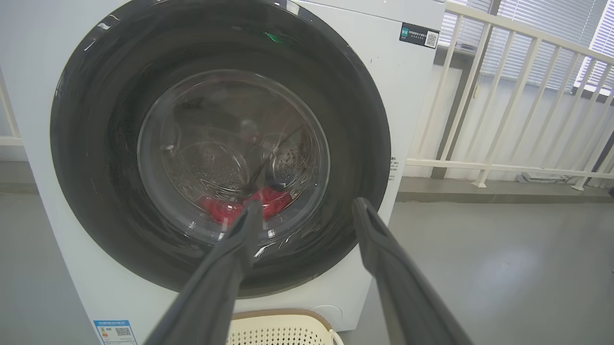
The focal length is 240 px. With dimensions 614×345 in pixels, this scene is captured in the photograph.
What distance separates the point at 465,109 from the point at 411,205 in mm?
682

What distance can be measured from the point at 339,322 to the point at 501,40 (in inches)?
60.70

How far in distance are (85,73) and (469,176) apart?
1.93 metres

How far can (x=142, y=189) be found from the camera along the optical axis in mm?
350

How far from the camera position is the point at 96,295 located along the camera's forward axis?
39.3 centimetres

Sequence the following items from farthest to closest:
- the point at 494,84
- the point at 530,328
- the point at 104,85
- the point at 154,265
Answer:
the point at 494,84 > the point at 530,328 > the point at 154,265 > the point at 104,85

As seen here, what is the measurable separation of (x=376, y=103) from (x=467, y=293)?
0.77 m

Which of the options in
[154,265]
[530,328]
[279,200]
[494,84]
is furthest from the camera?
[494,84]

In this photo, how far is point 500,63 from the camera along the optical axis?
48.47 inches

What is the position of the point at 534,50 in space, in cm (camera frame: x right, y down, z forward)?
(123.6, -62.5, 120.5)

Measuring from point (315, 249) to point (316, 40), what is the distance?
1.064 ft

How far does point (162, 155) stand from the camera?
15.17 inches

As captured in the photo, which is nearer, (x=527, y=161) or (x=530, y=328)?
(x=530, y=328)

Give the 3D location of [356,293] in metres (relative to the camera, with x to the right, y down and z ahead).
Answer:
(0.111, 0.286, 0.518)

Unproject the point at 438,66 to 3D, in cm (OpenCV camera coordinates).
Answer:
(72.5, -54.5, 127.0)

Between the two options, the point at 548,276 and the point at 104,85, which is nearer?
the point at 104,85

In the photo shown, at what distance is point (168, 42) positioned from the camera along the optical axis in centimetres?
26.5

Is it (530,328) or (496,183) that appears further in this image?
(496,183)

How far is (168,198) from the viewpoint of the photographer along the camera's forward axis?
1.276 feet

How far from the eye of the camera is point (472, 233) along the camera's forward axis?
3.471ft

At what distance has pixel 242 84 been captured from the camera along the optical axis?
0.34 metres

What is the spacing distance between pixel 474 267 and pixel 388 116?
82.6 centimetres

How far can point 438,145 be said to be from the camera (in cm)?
148.7
